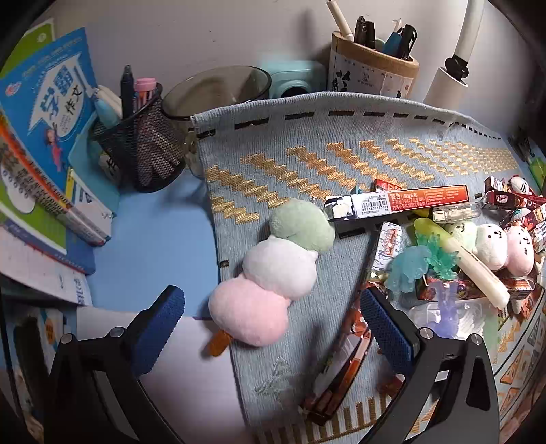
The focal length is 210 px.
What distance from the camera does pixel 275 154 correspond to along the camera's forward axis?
0.574 ft

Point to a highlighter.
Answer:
[468,260]

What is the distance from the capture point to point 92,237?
0.541 ft

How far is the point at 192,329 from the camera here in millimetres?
141

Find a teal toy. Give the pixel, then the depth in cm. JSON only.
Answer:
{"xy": [410, 266], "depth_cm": 12.2}

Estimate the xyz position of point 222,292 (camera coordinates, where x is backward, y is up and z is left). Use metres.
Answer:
(-0.128, -0.041, 0.031)

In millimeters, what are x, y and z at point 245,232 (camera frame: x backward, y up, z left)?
(-178, -3, 22)

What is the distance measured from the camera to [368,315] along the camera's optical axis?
93 mm

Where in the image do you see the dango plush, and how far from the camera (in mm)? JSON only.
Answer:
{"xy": [273, 273], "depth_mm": 131}

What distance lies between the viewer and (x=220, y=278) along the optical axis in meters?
0.160

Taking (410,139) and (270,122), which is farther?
(410,139)

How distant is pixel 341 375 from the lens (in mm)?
109

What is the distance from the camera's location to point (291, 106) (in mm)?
135

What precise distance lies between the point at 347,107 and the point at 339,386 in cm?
21.4

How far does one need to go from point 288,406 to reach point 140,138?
0.260 metres

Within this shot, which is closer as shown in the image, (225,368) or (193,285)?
(225,368)

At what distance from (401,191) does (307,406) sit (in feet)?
0.590

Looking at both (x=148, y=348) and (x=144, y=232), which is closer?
(x=148, y=348)

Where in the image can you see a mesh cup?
(143,143)

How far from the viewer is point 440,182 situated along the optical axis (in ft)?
0.578

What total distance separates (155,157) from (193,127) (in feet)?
0.341

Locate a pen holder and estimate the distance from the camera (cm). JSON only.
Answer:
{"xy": [372, 68], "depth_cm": 12.8}

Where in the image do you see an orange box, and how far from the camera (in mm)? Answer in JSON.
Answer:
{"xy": [403, 202], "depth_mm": 147}
